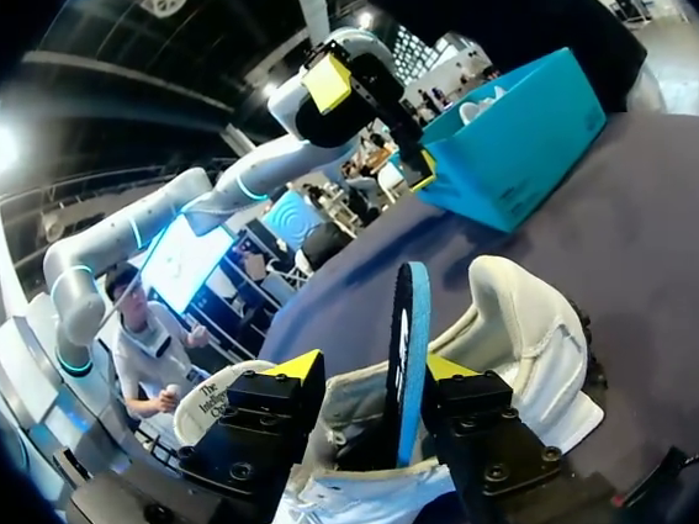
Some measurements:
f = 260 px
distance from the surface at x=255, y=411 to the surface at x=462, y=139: 28.2 cm
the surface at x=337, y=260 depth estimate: 84.1 cm
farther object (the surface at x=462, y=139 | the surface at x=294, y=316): The surface at x=294, y=316
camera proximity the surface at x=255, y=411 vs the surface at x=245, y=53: The surface at x=255, y=411
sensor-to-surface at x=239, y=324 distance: 291.2 cm
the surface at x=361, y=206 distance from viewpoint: 365.7 cm
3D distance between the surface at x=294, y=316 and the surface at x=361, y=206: 307.2 cm
